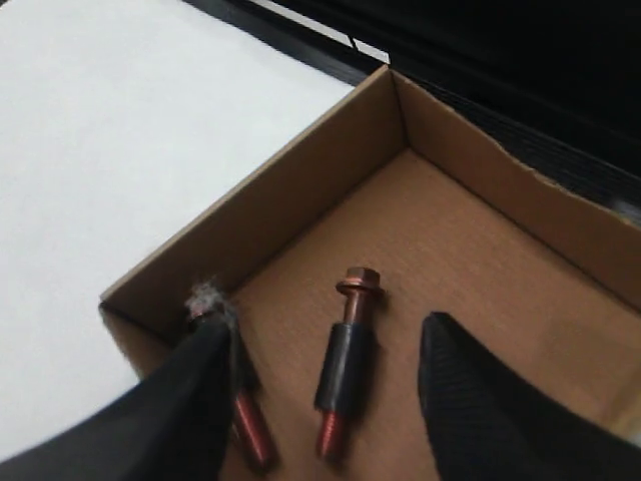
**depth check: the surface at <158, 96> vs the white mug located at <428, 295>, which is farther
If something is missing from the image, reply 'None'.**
None

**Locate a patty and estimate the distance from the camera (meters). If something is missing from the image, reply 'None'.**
None

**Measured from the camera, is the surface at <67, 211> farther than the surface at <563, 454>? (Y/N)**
Y

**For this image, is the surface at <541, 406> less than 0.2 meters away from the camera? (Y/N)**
Y

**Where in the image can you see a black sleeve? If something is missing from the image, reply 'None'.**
<346, 366>

